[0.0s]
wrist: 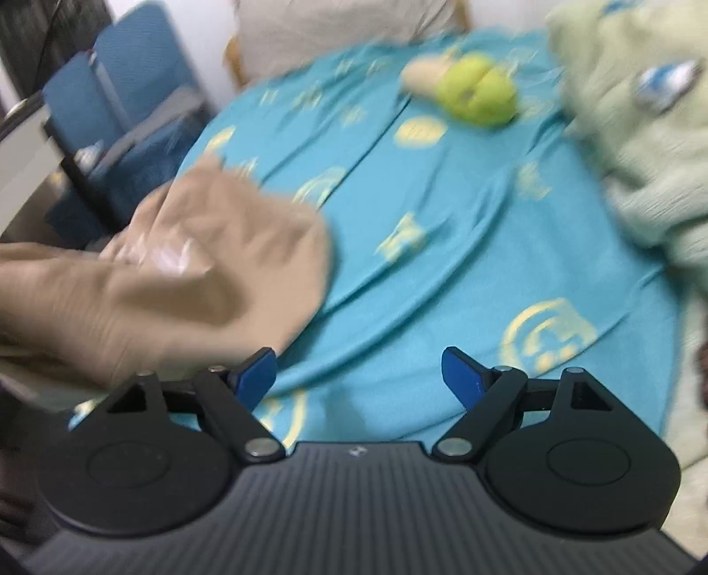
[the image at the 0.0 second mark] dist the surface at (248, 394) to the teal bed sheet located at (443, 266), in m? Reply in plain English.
Roughly 0.175 m in a straight line.
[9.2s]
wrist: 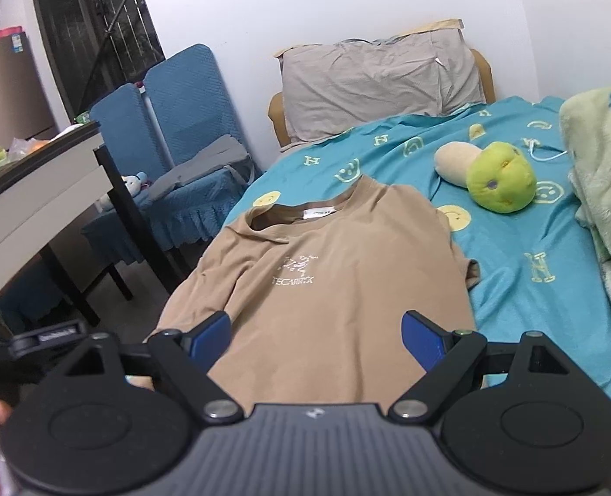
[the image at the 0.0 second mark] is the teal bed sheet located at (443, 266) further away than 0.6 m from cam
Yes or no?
No
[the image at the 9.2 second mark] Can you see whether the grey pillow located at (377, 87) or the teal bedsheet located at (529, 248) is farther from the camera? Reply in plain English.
The grey pillow is further.
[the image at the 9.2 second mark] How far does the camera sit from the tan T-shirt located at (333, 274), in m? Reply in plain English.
0.402 m, roughly.
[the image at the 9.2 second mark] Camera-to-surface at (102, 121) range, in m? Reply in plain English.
Looks like 1.303 m.
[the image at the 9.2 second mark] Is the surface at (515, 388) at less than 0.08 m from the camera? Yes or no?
Yes
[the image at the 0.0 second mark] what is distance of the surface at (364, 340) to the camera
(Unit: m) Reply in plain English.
Around 0.211 m.
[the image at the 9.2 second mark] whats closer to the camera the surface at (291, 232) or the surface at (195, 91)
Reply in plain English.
The surface at (291, 232) is closer.
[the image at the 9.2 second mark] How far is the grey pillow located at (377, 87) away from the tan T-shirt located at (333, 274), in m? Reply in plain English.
approx 0.744 m
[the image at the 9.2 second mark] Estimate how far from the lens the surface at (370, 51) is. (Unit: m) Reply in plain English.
Its depth is about 0.912 m.
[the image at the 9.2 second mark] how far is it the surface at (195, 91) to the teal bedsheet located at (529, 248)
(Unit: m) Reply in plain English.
That's roughly 1.323 m.
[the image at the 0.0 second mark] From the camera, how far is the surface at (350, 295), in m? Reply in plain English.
Roughly 0.241 m from the viewpoint.
